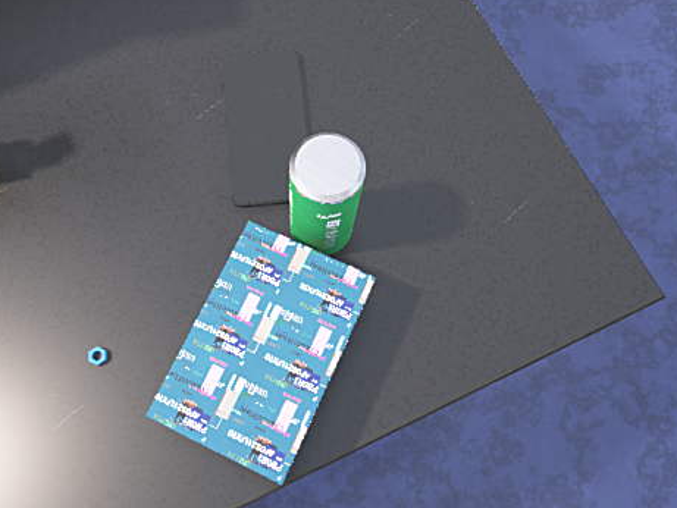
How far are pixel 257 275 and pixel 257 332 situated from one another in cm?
4.3

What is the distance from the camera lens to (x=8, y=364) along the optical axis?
1.832 feet

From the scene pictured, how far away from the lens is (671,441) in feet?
4.199

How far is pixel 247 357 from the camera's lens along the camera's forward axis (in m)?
0.509

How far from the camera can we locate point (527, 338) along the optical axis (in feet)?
1.940

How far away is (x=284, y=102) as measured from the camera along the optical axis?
2.076 feet

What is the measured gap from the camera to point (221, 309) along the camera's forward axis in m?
0.518

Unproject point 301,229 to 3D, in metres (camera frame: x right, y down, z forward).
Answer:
(-0.029, -0.019, 0.549)

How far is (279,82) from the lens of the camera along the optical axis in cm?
63.8

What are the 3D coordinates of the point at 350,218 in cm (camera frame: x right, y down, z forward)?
(0.9, -2.7, 53.1)

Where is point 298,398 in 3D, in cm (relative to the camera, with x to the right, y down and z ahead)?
(-2.9, 10.3, 50.3)

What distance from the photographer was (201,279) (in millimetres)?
589

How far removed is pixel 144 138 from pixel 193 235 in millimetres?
104

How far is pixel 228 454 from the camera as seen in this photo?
0.489 metres

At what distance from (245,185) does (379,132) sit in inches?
5.20
